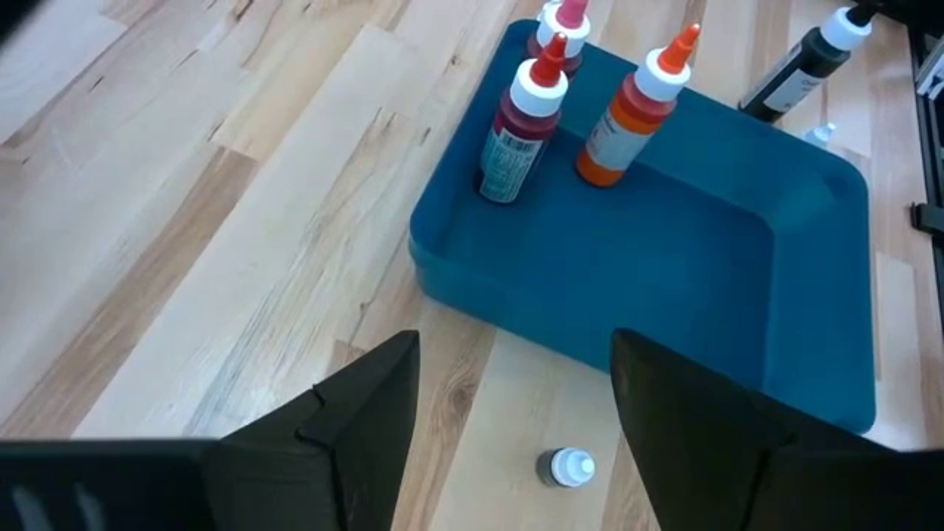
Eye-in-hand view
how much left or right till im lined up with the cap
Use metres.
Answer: 0.034 m right.
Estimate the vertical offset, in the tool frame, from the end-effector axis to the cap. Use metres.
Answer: 0.112 m down.
